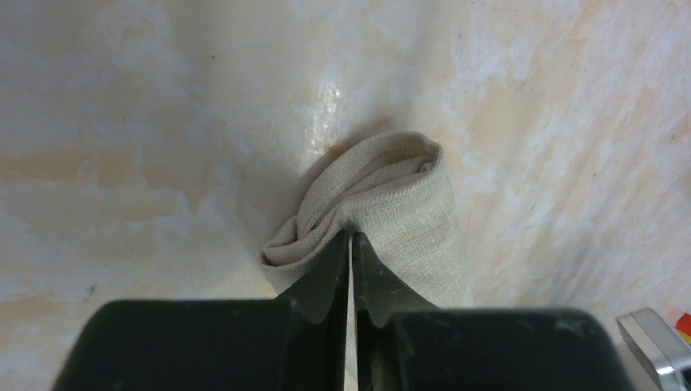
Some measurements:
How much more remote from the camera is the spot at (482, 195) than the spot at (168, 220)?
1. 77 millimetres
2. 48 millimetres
1.
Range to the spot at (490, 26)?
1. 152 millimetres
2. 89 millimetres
1.
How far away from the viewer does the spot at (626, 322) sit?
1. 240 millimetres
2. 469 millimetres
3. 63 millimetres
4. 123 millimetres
1.
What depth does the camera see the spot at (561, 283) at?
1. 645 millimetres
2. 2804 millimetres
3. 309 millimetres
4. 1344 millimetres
3.
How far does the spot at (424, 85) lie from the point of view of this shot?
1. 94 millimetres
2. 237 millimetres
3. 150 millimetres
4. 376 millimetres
3.
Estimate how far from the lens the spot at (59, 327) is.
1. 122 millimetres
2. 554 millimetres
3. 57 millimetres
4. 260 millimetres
1.
